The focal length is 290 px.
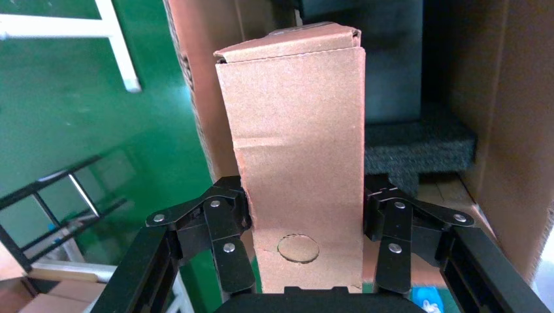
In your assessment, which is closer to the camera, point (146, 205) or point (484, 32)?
point (484, 32)

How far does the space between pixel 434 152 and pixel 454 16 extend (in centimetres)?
21.4

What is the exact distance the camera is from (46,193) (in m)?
1.39

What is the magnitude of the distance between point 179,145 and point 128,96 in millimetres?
254

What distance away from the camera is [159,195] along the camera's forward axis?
4.073ft

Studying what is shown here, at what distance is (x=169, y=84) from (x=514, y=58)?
93.8cm

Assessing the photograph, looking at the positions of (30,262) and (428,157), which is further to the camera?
(30,262)

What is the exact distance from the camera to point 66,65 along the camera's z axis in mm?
1048

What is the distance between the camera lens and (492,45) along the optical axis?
0.976ft

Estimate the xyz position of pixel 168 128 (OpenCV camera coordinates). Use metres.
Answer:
(-0.407, -0.117, 1.061)

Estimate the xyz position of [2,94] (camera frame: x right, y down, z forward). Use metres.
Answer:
(-1.159, -0.275, 1.189)

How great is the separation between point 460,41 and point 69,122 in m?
1.36

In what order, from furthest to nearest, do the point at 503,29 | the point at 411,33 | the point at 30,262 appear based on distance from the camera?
the point at 30,262
the point at 411,33
the point at 503,29

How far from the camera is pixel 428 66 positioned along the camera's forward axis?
505 millimetres

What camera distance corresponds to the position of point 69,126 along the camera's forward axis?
117.4 cm

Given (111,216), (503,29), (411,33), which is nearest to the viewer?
(503,29)

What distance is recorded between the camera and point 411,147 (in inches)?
14.06

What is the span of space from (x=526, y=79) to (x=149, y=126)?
1091mm

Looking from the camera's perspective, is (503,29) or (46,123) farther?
(46,123)

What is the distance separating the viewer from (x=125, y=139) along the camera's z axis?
44.77 inches

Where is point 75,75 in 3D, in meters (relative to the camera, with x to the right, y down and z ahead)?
(-0.757, -0.315, 1.054)

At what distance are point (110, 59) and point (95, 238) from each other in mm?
1000

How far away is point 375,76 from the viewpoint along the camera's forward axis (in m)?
0.43
